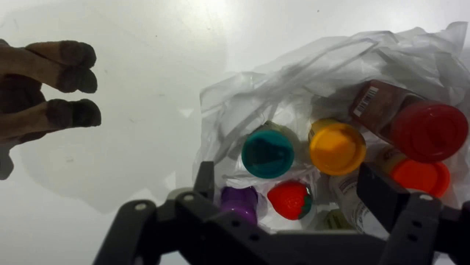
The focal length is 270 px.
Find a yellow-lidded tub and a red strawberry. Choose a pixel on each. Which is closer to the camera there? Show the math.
Yellow-lidded tub: at (338, 149), depth ≈ 25.1 cm
Red strawberry: at (290, 201), depth ≈ 28.9 cm
Compare the depths: 25.1 < 28.9
Closer: yellow-lidded tub
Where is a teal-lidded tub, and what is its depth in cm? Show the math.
Pixel: (267, 155)
Edges: (241, 154), (294, 154)
Apparent size = 294 - 241 = 53 px
True size ≈ 5.1 cm
Depth = focal length · true size / apparent size = 270 · 5.1 / 53 = 26.0 cm
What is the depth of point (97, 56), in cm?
30.3
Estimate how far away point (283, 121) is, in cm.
29.5
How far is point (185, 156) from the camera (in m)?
0.332
